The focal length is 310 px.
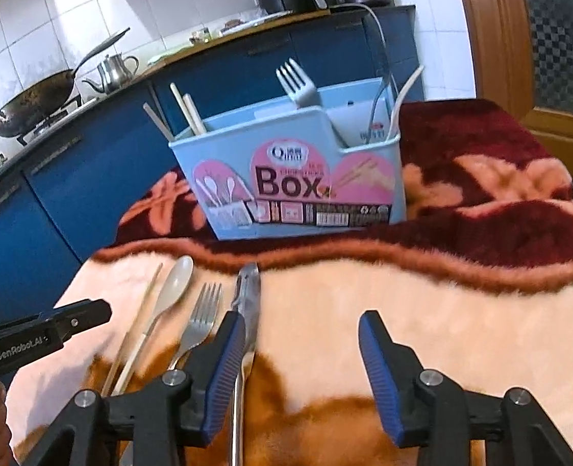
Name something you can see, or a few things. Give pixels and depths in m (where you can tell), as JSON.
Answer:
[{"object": "beige plastic spoon", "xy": [171, 293], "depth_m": 0.246}, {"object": "wok", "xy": [32, 104]}, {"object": "metal fork", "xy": [199, 328], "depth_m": 0.218}, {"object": "metal knife", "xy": [246, 334]}, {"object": "light blue utensil box", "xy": [294, 179], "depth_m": 0.241}, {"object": "wooden door", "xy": [548, 11]}]

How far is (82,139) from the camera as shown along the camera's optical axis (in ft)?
1.981

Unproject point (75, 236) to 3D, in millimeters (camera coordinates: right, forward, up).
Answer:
(-532, 658, -6)

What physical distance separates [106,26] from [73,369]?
124.5 cm

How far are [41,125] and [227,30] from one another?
706mm

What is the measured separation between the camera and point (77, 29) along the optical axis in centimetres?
80.5

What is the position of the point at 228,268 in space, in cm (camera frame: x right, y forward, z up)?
(-4.9, 26.3, -3.0)

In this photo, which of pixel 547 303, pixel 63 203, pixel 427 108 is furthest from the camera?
pixel 63 203

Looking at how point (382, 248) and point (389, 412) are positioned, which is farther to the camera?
point (382, 248)

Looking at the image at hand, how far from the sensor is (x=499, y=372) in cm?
12.3

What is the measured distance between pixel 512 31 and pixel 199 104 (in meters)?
1.202

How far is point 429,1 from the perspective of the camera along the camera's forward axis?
1.035 meters

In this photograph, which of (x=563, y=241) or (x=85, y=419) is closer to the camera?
(x=85, y=419)

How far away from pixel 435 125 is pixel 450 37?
117.8 cm

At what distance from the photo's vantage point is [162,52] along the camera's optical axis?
41.46 inches

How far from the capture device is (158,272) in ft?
0.951

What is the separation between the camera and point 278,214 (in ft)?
0.870

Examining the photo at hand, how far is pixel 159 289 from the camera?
10.55 inches
